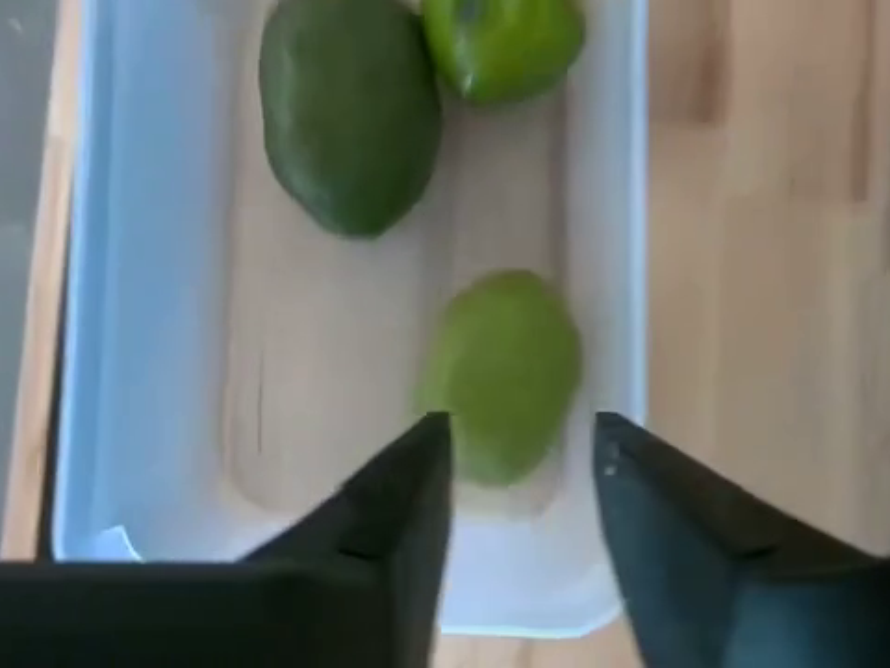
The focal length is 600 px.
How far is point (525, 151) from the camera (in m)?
0.189
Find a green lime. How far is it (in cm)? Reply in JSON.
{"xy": [505, 43], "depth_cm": 14.9}
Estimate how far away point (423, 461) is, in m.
0.082
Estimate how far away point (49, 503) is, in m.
0.181
